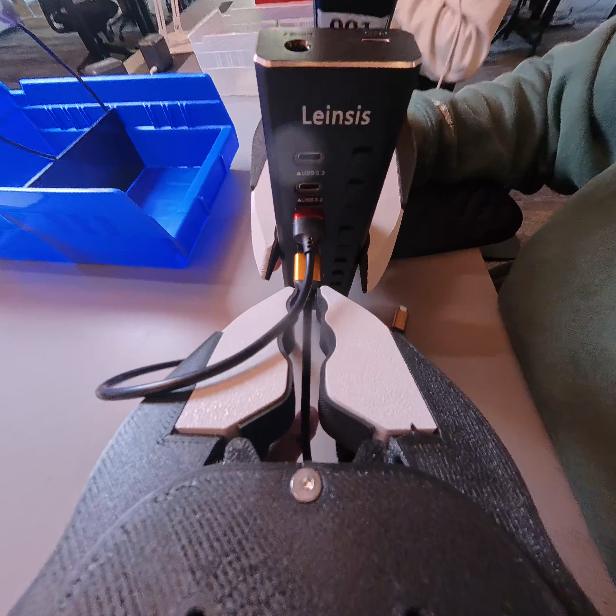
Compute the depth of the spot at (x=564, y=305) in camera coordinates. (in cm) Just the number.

18.0

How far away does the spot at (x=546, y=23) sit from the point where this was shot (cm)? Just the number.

231.6

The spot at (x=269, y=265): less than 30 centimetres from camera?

yep

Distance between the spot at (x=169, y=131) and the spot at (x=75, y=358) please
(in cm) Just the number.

29.8

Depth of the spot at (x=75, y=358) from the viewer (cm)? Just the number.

23.3

